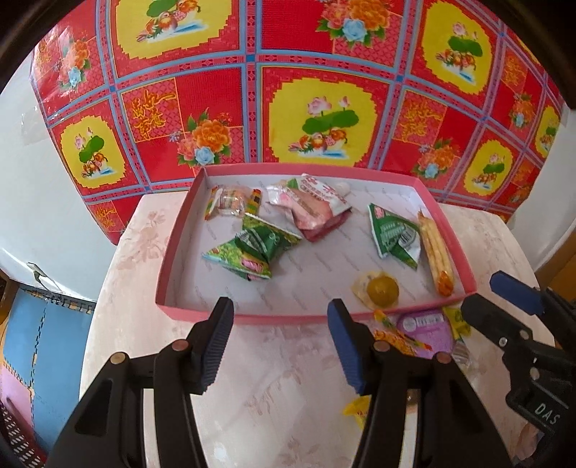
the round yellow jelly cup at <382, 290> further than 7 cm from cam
Yes.
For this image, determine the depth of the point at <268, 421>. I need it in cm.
11 cm.
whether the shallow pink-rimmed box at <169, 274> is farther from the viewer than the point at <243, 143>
No.
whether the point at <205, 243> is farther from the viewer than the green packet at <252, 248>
Yes.
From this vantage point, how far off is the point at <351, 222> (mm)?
226 mm.
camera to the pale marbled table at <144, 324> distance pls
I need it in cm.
15 cm.
